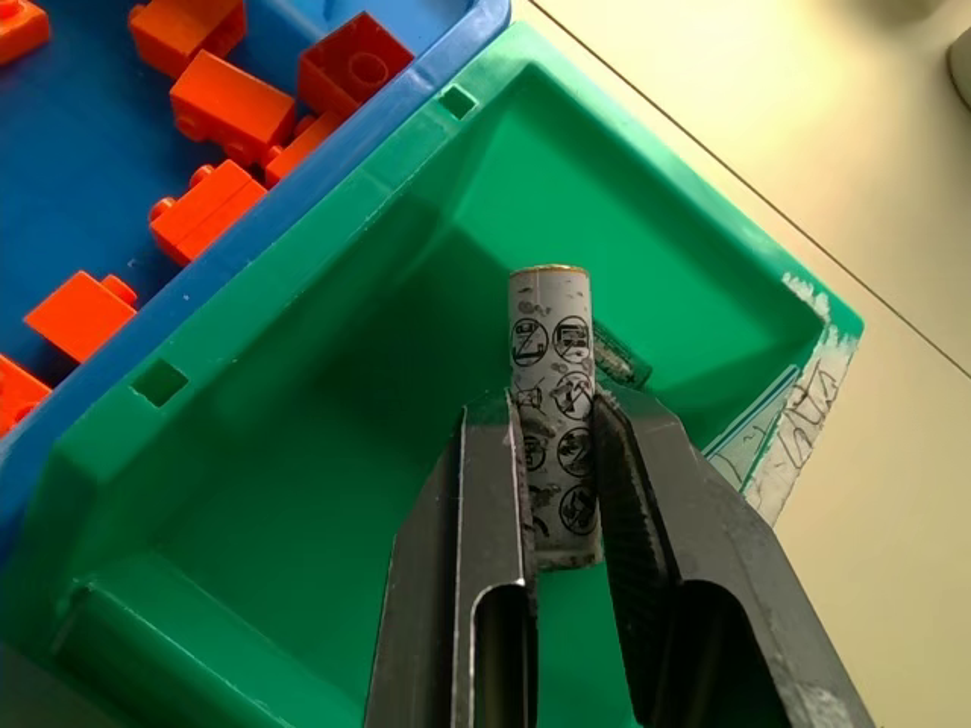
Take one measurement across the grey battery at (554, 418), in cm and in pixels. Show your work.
Real span ~ 4.9 cm
Edges: (549, 265), (560, 565)
Span in pixels = sqrt((560 - 549)**2 + (565 - 265)**2) = 300 px
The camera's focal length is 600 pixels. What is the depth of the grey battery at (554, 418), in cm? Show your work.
Depth = focal length * real span / span in pixels = 600 * 4.9 / 300 = 9.8 cm
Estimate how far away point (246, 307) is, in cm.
10.7
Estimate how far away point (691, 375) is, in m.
0.19
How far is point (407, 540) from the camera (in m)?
0.07
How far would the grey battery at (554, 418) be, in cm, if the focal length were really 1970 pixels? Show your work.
Depth = focal length * real span / span in pixels = 1970 * 4.9 / 300 = 32.2 cm
